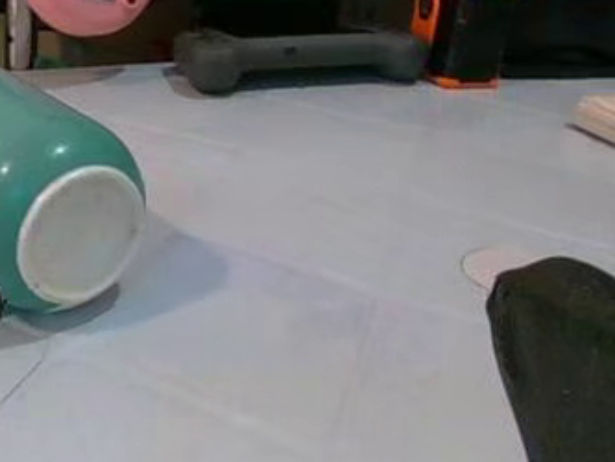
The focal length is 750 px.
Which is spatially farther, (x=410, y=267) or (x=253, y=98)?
(x=253, y=98)

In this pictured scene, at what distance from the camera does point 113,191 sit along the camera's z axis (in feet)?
0.888

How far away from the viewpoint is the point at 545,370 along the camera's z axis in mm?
92

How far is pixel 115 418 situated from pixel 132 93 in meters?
0.354

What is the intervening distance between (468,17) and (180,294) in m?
0.396

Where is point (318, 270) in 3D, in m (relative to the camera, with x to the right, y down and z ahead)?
(0.004, 0.018, 0.346)

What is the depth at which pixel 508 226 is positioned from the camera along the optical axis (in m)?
0.413

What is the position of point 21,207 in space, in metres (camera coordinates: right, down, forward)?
(-0.100, -0.008, 0.250)

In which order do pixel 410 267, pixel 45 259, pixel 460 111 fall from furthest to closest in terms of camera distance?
pixel 460 111
pixel 410 267
pixel 45 259

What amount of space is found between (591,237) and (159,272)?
23.0 centimetres

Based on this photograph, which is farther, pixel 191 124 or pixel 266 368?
pixel 191 124

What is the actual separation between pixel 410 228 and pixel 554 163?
160 millimetres

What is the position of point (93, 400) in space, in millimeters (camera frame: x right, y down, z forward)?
(-74, 58, 248)

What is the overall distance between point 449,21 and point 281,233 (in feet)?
1.044

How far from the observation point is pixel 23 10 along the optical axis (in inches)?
22.08

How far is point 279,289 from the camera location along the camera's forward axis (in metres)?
0.327

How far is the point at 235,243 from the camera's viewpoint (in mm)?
360

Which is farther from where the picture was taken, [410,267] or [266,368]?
[410,267]

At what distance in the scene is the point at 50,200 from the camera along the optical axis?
25.1 cm

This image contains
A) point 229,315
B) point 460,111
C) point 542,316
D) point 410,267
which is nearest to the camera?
point 542,316

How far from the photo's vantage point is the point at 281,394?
264mm

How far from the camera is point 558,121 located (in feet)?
1.933
